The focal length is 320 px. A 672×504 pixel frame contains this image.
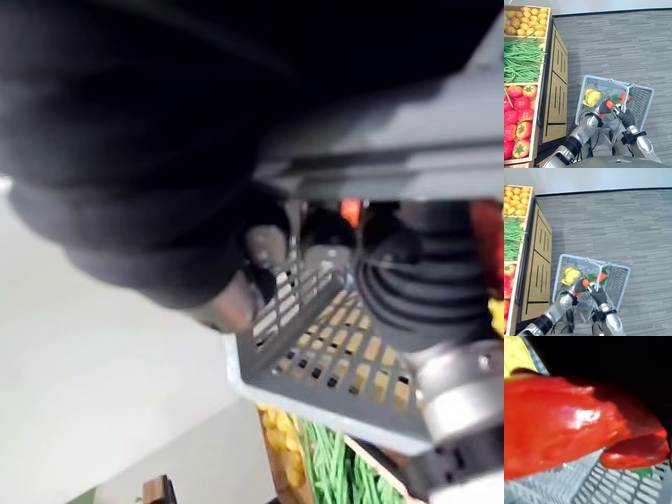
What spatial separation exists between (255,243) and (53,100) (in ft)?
0.17

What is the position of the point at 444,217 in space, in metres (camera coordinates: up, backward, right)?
(0.014, -0.124, 0.077)

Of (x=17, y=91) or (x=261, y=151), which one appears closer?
(x=17, y=91)

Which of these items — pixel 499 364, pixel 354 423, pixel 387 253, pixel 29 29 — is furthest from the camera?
pixel 354 423

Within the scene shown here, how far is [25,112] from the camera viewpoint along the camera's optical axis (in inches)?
1.88

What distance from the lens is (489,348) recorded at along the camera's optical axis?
134 millimetres

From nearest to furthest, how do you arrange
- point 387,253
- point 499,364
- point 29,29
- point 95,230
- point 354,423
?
point 29,29 → point 95,230 → point 387,253 → point 499,364 → point 354,423

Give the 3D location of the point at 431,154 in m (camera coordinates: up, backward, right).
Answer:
(0.020, -0.063, 0.036)

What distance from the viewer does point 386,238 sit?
0.313 feet

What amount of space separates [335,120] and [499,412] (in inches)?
5.30

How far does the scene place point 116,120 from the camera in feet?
0.17

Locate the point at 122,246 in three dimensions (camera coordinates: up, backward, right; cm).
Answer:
(0.1, -6.5, -2.6)

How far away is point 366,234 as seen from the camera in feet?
0.33

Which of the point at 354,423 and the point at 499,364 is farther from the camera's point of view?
the point at 354,423

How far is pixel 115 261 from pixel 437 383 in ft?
0.48

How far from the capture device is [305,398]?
0.26 meters

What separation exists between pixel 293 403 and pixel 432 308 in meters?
0.17

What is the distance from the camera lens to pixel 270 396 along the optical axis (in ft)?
0.90

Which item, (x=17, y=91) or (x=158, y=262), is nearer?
(x=17, y=91)

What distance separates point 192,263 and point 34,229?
31 mm

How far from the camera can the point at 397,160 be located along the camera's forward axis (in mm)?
66

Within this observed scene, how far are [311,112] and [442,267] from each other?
99 millimetres

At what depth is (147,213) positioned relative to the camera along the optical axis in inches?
2.38
